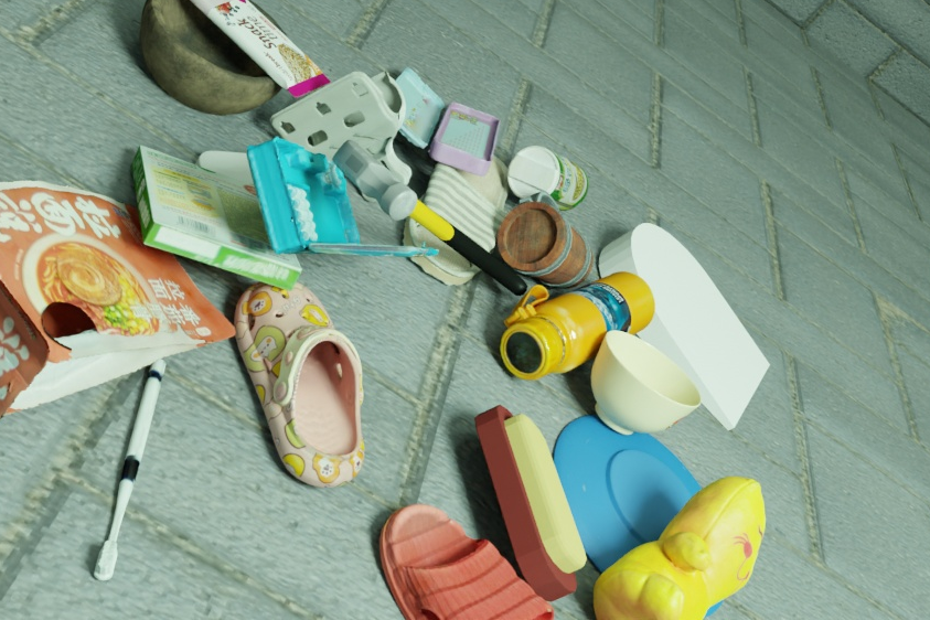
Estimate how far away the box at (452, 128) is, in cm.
123.2
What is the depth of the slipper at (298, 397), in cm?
83.9
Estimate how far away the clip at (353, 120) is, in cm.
108.3
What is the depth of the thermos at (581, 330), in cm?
111.1
